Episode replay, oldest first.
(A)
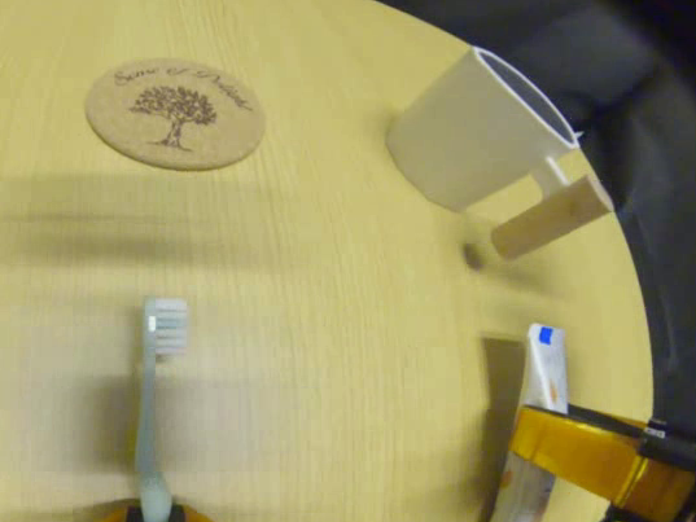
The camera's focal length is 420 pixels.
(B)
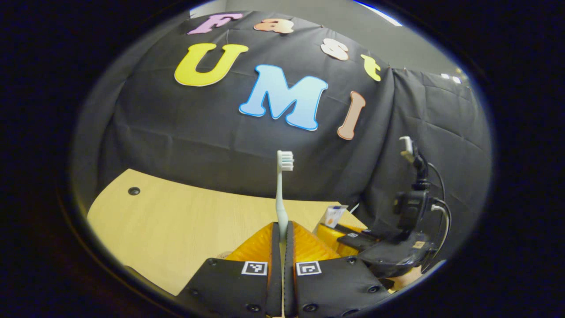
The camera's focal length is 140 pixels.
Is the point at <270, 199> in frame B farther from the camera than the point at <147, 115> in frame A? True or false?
True
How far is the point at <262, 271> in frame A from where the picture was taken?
Around 175 mm
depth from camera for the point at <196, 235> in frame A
Around 165 mm
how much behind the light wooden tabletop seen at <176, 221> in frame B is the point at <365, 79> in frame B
Around 345 mm
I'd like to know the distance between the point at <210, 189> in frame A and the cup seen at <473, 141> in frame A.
Around 146 mm
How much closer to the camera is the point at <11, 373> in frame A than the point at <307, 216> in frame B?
520 mm
